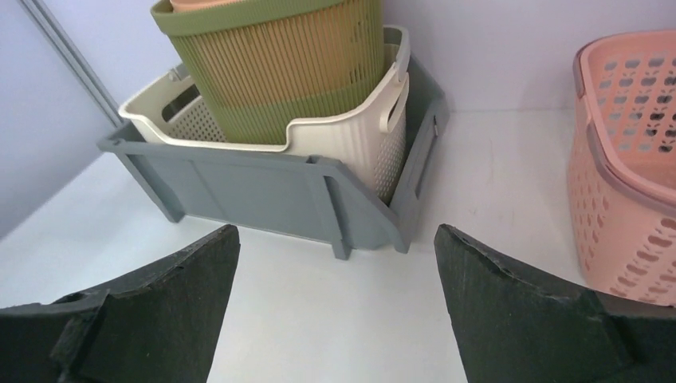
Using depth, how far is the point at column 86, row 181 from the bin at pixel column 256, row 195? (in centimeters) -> 53.6 centimeters
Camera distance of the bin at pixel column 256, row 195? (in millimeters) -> 466 millimeters
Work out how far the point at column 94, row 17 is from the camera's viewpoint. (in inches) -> 29.2 inches
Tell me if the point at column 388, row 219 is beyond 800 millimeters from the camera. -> nope
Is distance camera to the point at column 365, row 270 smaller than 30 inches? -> yep
